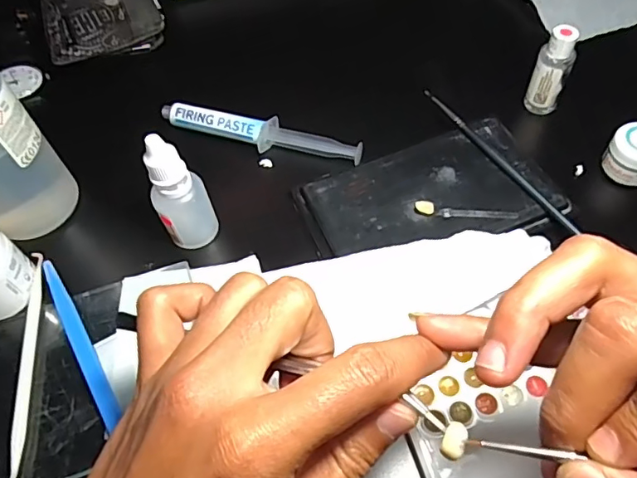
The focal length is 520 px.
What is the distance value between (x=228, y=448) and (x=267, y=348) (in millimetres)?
37

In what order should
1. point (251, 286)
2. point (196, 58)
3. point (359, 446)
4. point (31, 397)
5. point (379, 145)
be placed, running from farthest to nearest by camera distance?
point (379, 145) → point (196, 58) → point (31, 397) → point (251, 286) → point (359, 446)

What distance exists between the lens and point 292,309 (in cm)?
18.2

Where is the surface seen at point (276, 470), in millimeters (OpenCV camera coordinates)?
(-12, 66, 149)

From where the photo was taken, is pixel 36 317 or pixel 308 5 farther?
pixel 308 5

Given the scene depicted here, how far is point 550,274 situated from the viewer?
0.493ft

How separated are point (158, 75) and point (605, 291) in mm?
433

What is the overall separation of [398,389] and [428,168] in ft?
0.647

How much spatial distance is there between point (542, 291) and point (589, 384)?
2.8cm

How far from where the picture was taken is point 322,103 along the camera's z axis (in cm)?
54.9

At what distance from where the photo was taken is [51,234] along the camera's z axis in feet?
1.140

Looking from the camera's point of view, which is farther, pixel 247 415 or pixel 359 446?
pixel 359 446

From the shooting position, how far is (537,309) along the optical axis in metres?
0.147

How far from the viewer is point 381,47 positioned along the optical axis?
53.0cm

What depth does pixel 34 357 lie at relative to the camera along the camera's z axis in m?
0.291

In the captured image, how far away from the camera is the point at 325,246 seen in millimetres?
313

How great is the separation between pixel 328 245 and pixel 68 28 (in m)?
0.276

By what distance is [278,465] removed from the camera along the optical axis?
0.489 feet

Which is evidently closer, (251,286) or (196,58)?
(251,286)

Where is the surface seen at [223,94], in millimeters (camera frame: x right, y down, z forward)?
(-94, -144, 522)

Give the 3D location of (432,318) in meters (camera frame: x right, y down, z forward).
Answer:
(0.042, 0.029, 0.189)

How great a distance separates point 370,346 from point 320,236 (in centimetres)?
15.2

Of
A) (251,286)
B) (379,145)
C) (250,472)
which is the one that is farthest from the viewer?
(379,145)
